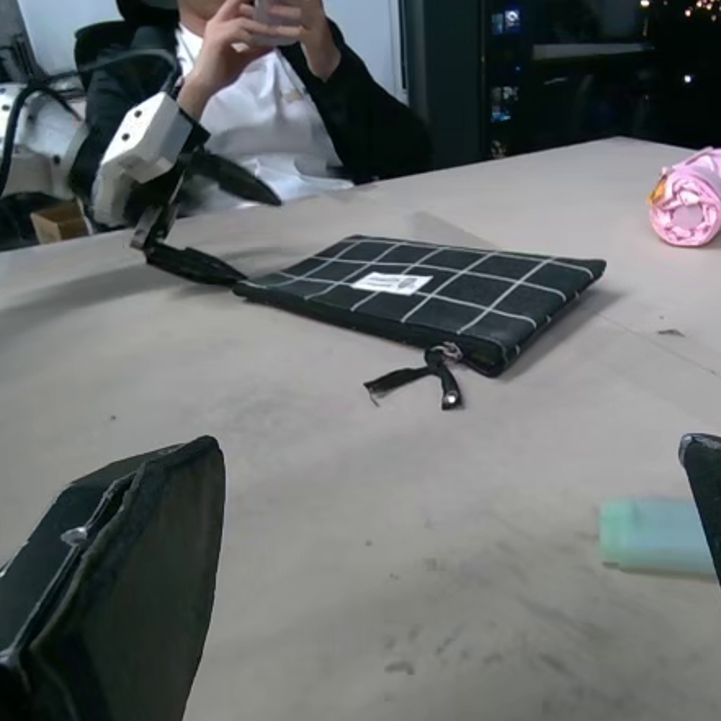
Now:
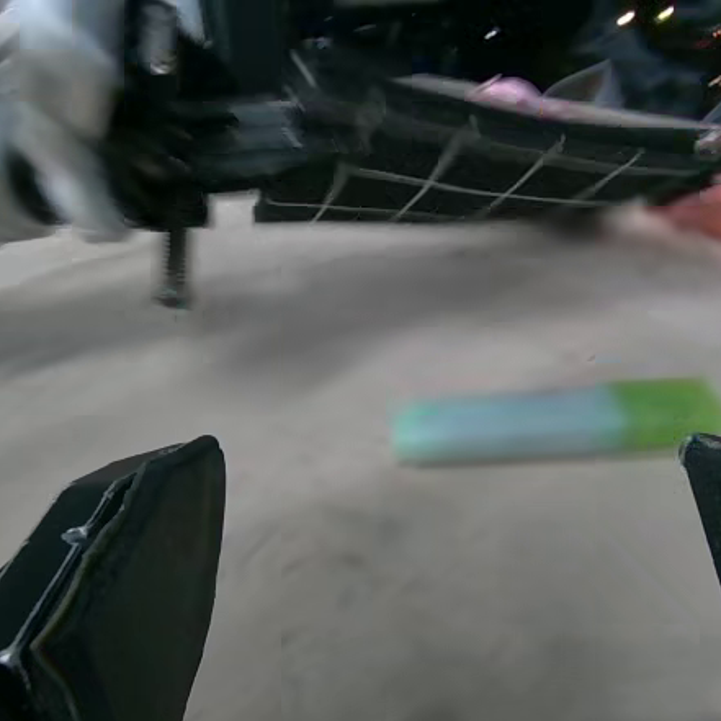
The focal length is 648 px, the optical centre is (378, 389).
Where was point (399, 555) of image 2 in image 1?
[598, 675]
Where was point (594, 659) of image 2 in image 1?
out of view
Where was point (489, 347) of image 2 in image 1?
hidden
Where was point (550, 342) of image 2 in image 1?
out of view
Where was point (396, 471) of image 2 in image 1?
[595, 580]
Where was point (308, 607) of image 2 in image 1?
[503, 715]
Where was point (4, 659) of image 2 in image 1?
on the gripper
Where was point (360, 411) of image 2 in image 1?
[558, 507]
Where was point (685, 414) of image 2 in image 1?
out of view
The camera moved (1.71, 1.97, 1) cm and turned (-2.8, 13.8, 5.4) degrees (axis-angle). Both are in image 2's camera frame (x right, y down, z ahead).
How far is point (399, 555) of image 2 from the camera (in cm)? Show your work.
Same point in image 1: (598, 675)
Lens distortion: small
Corrected for the turn = (598, 675) rotated by (2.8, -13.8, -5.4) degrees = (454, 611)
Parallax in y = 611 - 555 = 56 px
Pixels from centre = 611 - 389 = 222 px
Depth = (focal length * move down - pixels from centre * move ahead) / parallax = (648 * 1.97 - 222 * 1) / 56 = (1276.56 - 222) / 56 = 1054.56 / 56 = 18.8 cm
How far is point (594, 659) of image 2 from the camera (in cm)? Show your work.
Same point in image 1: out of view, so can't triangulate
Depth: about 14.7 cm
